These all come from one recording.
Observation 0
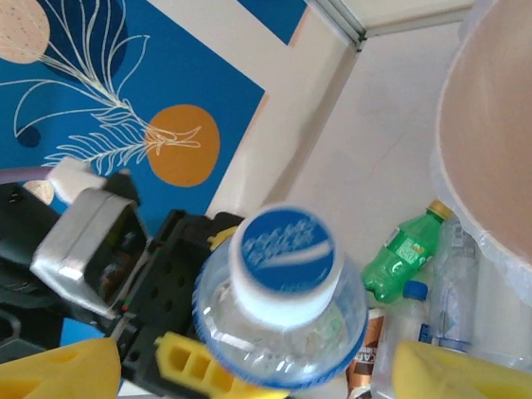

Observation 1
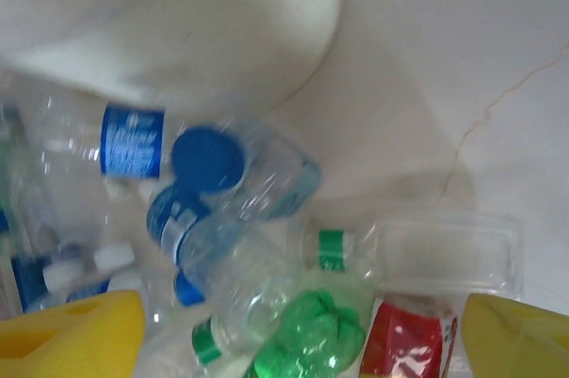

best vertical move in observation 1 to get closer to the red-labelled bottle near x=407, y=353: down
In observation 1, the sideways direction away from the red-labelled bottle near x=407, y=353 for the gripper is left.
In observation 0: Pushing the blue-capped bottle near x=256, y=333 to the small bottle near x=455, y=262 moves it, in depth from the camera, farther
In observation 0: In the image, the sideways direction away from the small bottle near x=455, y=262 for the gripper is left.
